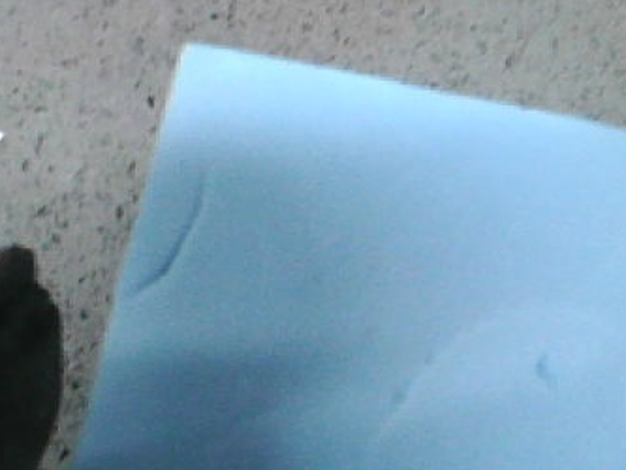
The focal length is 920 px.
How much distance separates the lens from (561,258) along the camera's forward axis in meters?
0.10

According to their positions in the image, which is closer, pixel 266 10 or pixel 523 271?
pixel 523 271

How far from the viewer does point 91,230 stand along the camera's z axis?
21.9cm

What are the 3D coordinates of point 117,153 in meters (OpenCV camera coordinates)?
(-0.047, -0.020, 0.225)

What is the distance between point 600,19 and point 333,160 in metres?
0.18

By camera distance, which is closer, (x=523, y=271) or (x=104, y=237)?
(x=523, y=271)

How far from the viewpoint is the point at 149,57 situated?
0.23m

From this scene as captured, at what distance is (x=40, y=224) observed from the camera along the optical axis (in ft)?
0.72

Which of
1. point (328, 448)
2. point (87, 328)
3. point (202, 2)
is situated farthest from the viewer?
point (202, 2)

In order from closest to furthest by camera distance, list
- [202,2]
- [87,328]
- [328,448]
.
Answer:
[328,448]
[87,328]
[202,2]

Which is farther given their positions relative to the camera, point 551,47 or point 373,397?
point 551,47

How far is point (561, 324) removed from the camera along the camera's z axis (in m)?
0.10

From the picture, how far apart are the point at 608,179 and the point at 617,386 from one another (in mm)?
24

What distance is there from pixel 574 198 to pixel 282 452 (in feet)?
0.14

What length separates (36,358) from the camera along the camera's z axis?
10.2 cm

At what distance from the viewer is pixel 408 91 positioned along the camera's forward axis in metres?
0.11

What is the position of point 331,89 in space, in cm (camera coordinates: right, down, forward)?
(0.2, -1.7, 10.7)

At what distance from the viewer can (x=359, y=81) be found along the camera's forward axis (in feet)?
0.36

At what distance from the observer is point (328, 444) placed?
0.10 m

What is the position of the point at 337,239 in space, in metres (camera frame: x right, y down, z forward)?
(0.003, 0.000, 0.102)

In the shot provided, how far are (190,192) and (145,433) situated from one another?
25 mm

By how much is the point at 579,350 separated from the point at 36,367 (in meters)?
0.06

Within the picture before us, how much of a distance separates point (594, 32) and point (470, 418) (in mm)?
183
